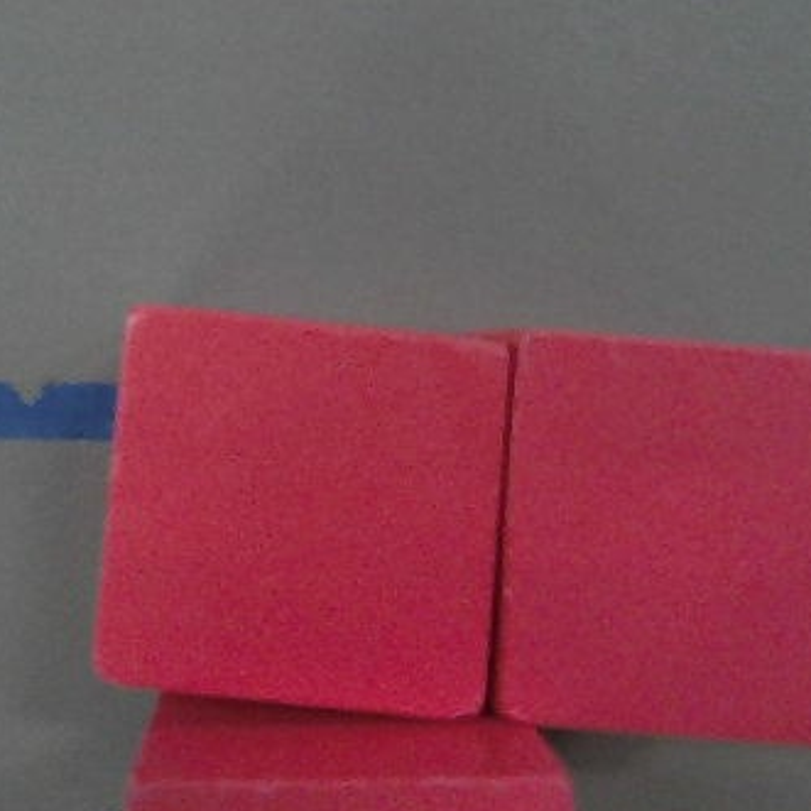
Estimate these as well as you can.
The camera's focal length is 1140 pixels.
red blocks pixel:
<309, 505>
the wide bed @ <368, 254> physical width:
Can't see any wide bed
